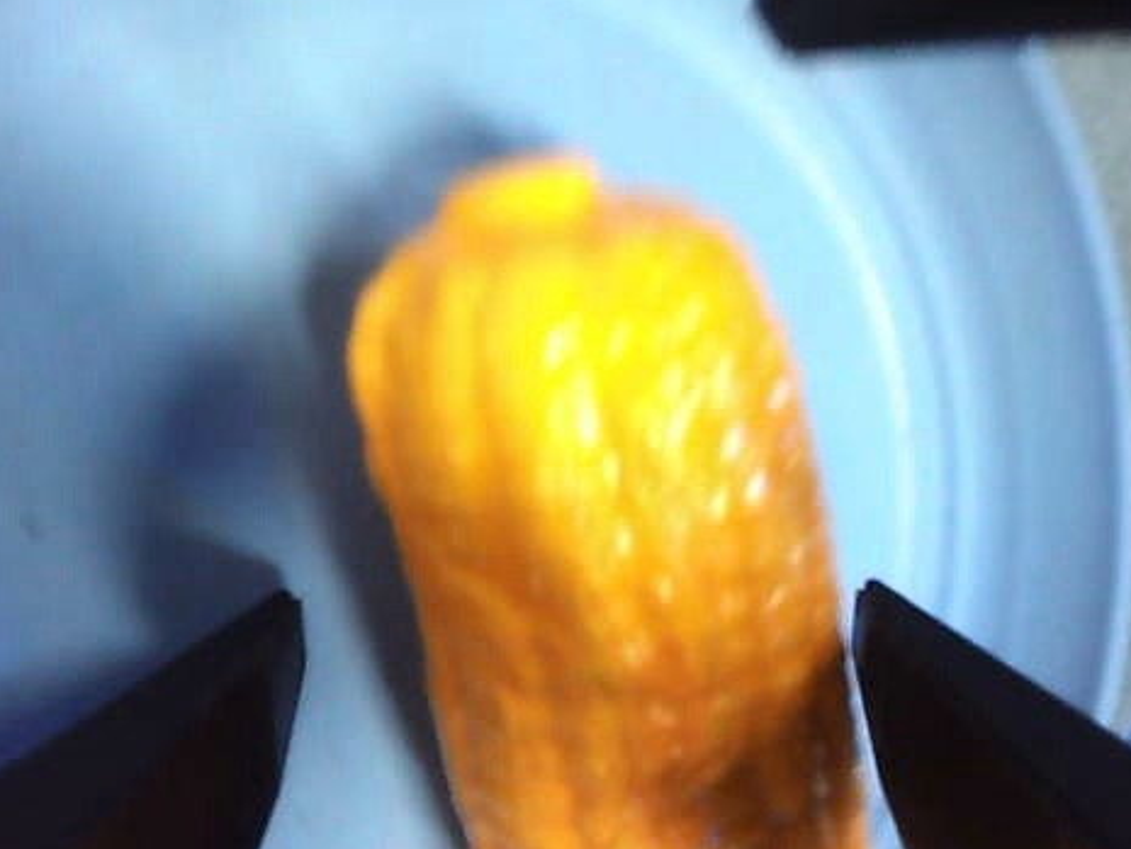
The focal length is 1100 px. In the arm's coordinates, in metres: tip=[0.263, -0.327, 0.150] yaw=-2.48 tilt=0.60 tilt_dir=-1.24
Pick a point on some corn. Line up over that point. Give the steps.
Corn: at (611, 546)
Where the gripper would land: (591, 616)
Error right in the image ≈ -0.002 m
Error up in the image ≈ 0.008 m
Image right, in the arm's axes = (cos(yaw), sin(yaw)) = (cos(-2.48), sin(-2.48)) = (-0.789, -0.614)
Image up, in the arm's axes = (-sin(yaw), cos(yaw)) = (0.614, -0.789)
Move = error right × image right + error up × image up = -0.002 × (-0.789, -0.614) + 0.008 × (0.614, -0.789) = (0.006, -0.005) m
Target = tip + move = (0.263, -0.327) + (0.006, -0.005) = (0.269, -0.332) m
Length of the move = √(0.006² + (-0.005)²) = 0.008 m
Lined up to begin with (within 0.02 m)? 0.008 < 0.02, so yes
